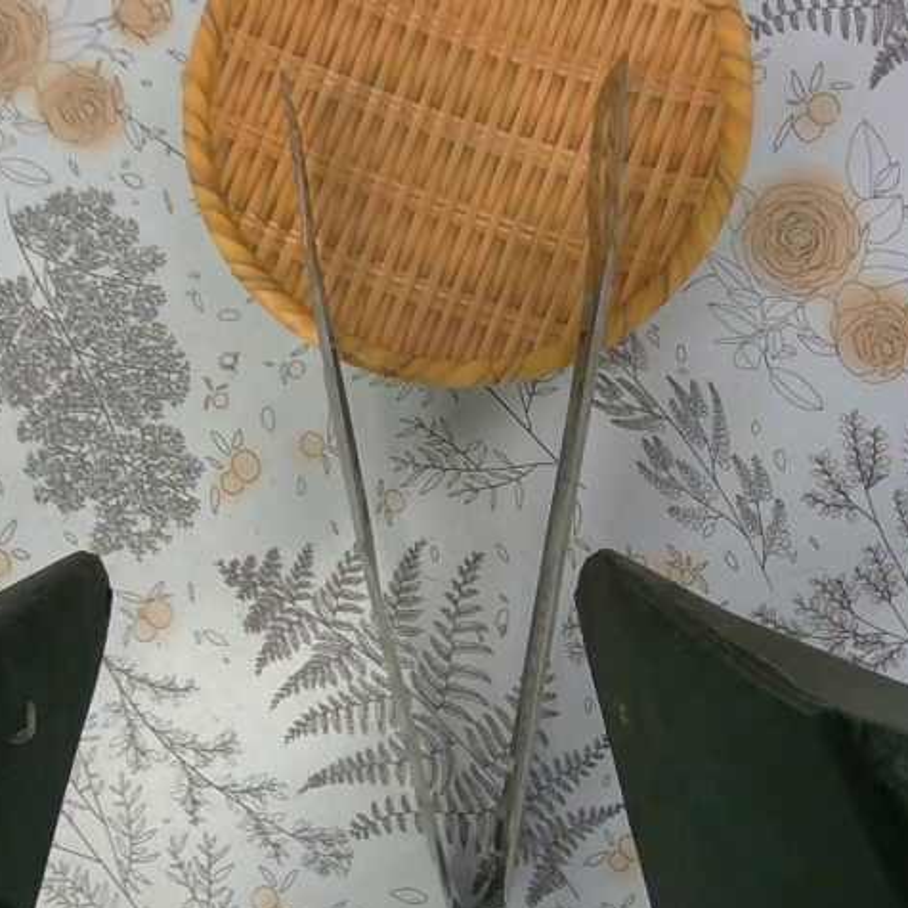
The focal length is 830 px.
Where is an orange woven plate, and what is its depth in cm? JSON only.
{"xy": [442, 86], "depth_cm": 27.4}
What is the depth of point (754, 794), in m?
0.09
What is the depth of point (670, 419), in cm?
27.5
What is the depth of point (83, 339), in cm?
29.2
